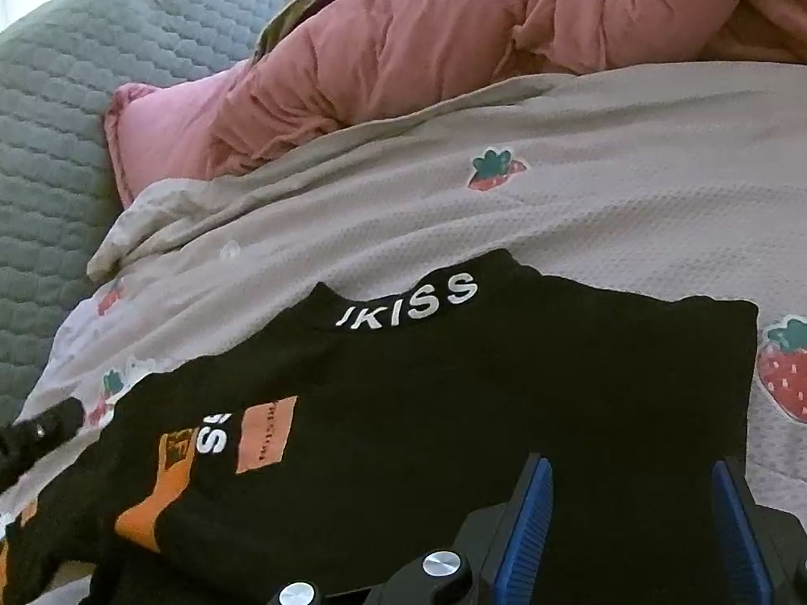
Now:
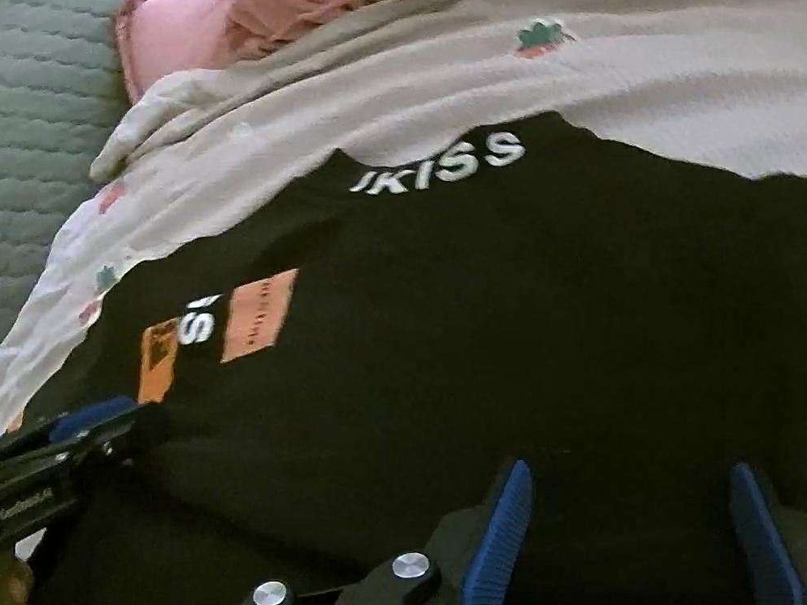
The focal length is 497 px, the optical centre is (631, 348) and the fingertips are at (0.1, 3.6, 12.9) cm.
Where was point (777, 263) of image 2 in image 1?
[687, 383]
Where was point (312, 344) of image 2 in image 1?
[314, 463]
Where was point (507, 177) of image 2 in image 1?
[465, 314]
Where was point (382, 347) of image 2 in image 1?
[374, 467]
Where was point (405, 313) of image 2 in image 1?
[391, 438]
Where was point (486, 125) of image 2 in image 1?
[446, 266]
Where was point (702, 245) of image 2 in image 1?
[626, 371]
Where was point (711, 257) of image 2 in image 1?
[633, 381]
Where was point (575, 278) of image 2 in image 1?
[524, 406]
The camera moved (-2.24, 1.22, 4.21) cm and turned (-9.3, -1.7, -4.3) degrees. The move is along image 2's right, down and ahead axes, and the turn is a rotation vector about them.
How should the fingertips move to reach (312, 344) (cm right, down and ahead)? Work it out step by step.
Match in image 1: (314, 463)
Lens distortion: too large to triangulate
Depth ≈ 16.8 cm
Right of the camera ≈ -12.7 cm
Down from the camera ≈ -0.1 cm
From the fingertips = (right, down, depth) − fingertips = (-12.7, -0.1, 16.8) − (0.1, 3.6, 12.9) = (-12.8, -3.7, 3.9) cm
Would the fingertips close on that exact spot? no
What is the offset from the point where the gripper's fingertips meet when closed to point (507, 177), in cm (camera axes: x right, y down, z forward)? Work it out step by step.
Match in image 1: (465, 314)
Lens distortion: too large to triangulate
Depth ≈ 21.2 cm
Right of the camera ≈ -5.6 cm
Down from the camera ≈ -7.8 cm
From the fingertips = (right, down, depth) − fingertips = (-5.6, -7.8, 21.2) − (0.1, 3.6, 12.9) = (-5.7, -11.4, 8.3) cm
Would the fingertips close on that exact spot? no
